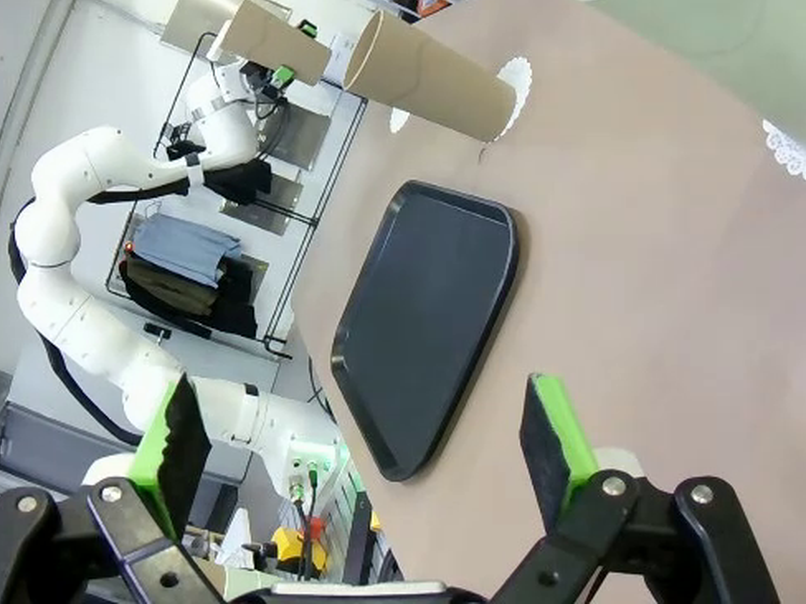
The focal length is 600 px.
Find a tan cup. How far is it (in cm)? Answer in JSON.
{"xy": [400, 68], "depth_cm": 52.9}
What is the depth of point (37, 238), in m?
0.872
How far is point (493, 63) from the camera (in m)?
0.651
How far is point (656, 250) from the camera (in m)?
0.325
